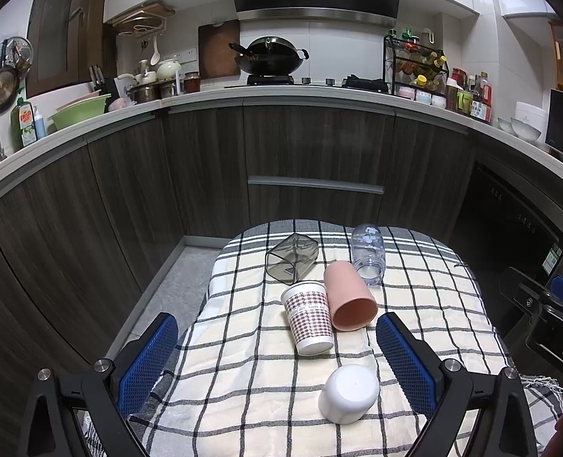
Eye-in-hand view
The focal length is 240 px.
How much distance separates the camera from the checked cloth at (x=240, y=424)?
Answer: 222 millimeters
The white cup at (x=349, y=393) and the handle at (x=315, y=184): which is further from the camera?
Answer: the handle
I need to know if point (x=382, y=216) is closer than 2000 millimeters to the camera. Return a boolean.
Answer: true
When you look at this picture and think about how far things are from the camera, which would you say is nearer, the wok at (x=268, y=56) or the pink cup at (x=349, y=296)?
Answer: the pink cup
distance from camera to the spice rack at (x=417, y=67)?
Answer: 954 millimeters
From where the camera stands, is point (x=226, y=68) or the checked paper cup at (x=309, y=317) closer?
Answer: the checked paper cup at (x=309, y=317)
